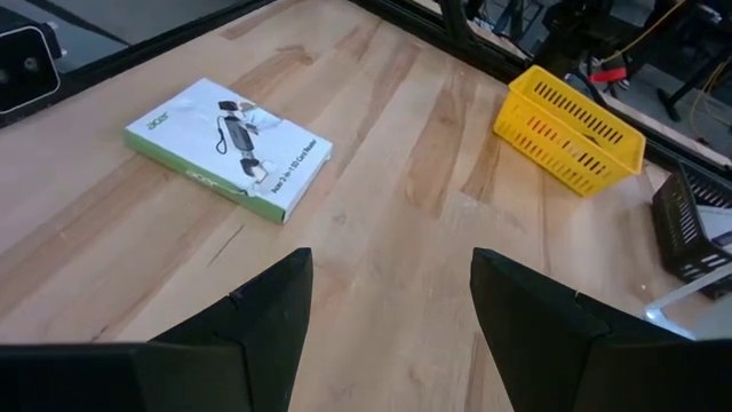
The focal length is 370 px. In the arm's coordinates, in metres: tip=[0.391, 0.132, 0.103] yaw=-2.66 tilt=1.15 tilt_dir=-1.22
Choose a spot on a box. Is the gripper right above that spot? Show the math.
Box: pixel (240, 149)
Spot straight below the gripper: (320, 389)
Error right in the image: about -0.072 m
Error up in the image: about 0.138 m
Image right, in the arm's axes = (cos(yaw), sin(yaw)) = (cos(-2.66), sin(-2.66)) = (-0.886, -0.463)
Image up, in the arm's axes = (-sin(yaw), cos(yaw)) = (0.463, -0.886)
Move = error right * image right + error up * image up = -0.072 * (-0.886, -0.463) + 0.138 * (0.463, -0.886) = (0.128, -0.089) m
Target = tip + move = (0.391, 0.132) + (0.128, -0.089) = (0.519, 0.043) m
Length of the move = sqrt(0.128^2 + (-0.089)^2) = 0.156 m
Lined up (within 0.02 m)? 0.156 >= 0.02, so no
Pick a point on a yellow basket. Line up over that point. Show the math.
Yellow basket: pixel (555, 125)
Spot straight below the gripper: (320, 389)
Error right in the image: about 0.209 m
Error up in the image: about 0.257 m
Image right, in the arm's axes = (cos(yaw), sin(yaw)) = (cos(-2.66), sin(-2.66)) = (-0.886, -0.463)
Image up, in the arm's axes = (-sin(yaw), cos(yaw)) = (0.463, -0.886)
Move = error right * image right + error up * image up = 0.209 * (-0.886, -0.463) + 0.257 * (0.463, -0.886) = (-0.066, -0.324) m
Target = tip + move = (0.391, 0.132) + (-0.066, -0.324) = (0.325, -0.192) m
Length of the move = sqrt((-0.066)^2 + (-0.324)^2) = 0.331 m
Lined up before the move (within 0.02 m)? 0.331 >= 0.02, so no
